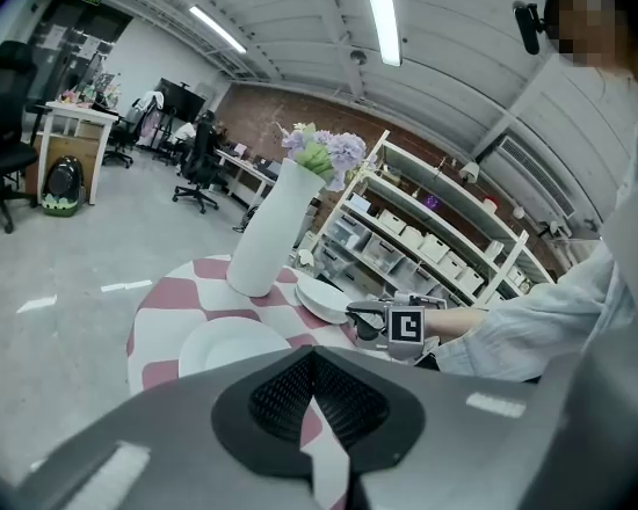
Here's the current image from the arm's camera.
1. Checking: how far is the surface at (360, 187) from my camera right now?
Around 2.51 metres.
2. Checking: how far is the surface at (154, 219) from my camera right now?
Around 1.25 metres.
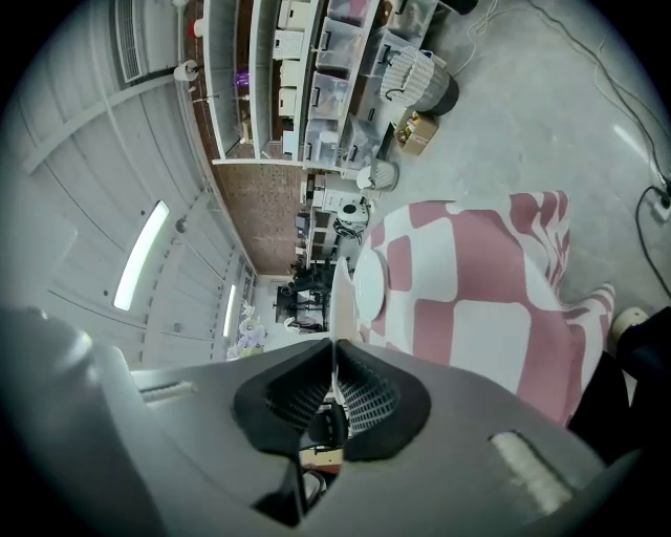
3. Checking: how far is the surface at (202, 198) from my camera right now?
Around 2.28 metres.
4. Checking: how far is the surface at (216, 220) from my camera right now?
Around 2.99 metres.
